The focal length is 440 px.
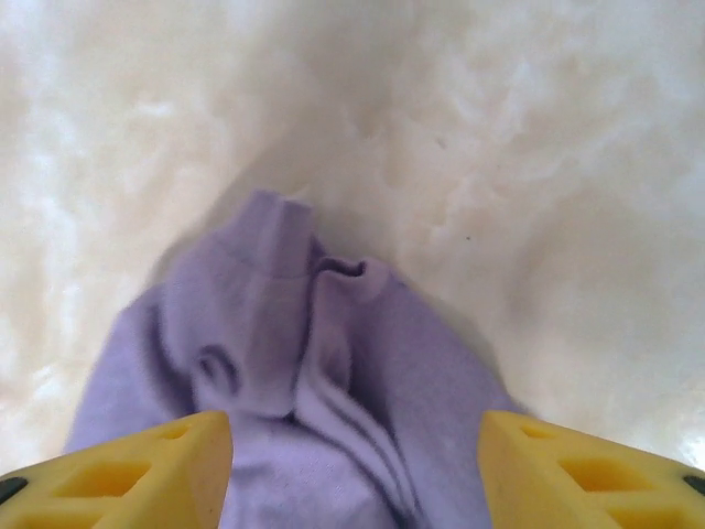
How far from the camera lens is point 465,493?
0.114 meters

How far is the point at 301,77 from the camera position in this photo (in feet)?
0.444

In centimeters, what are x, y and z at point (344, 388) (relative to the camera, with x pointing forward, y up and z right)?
(12.7, -3.5, -0.2)

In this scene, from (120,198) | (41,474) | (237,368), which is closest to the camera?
(41,474)

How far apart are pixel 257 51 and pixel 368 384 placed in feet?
0.364

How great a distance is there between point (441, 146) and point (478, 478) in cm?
9.1

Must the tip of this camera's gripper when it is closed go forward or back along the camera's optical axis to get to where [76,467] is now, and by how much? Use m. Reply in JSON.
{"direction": "back", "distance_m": 0.026}

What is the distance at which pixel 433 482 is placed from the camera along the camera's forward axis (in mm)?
117

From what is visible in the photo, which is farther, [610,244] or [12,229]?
[12,229]

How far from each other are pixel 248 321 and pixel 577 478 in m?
0.090

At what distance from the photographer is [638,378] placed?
0.352 ft

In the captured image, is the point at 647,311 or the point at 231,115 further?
the point at 231,115

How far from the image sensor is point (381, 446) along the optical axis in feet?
0.398

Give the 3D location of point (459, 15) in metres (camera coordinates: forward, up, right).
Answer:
(0.119, 0.070, 0.030)

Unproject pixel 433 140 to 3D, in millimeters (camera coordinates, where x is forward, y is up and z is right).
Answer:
(122, 36, 23)

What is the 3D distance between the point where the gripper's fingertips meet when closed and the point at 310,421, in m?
0.036

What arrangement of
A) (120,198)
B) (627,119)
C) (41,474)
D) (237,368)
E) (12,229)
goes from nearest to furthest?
1. (41,474)
2. (627,119)
3. (237,368)
4. (120,198)
5. (12,229)

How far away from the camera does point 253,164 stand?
14.2cm

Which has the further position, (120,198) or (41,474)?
(120,198)

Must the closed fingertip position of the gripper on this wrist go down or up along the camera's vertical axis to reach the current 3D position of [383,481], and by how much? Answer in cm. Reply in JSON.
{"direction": "down", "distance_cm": 2.4}

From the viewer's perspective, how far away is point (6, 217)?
18.4 centimetres

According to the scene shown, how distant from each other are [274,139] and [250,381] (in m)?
0.076

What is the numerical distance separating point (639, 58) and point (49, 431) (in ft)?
0.797

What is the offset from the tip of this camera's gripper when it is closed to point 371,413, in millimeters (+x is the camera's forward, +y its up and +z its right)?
(31, -6, 5)

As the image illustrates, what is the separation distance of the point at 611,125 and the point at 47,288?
8.18 inches

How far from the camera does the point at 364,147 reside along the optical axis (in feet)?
0.424

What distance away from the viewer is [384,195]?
12.8cm
